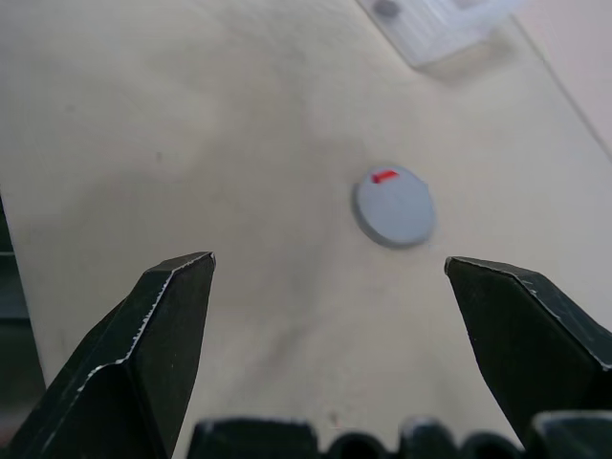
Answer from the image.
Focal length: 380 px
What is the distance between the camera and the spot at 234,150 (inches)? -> around 8.2 in
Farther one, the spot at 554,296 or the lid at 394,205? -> the lid at 394,205
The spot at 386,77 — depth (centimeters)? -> around 26.5 cm
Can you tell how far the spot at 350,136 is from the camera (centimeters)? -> around 23.5 cm
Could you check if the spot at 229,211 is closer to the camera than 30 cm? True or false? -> true
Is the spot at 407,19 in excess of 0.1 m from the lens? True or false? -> true
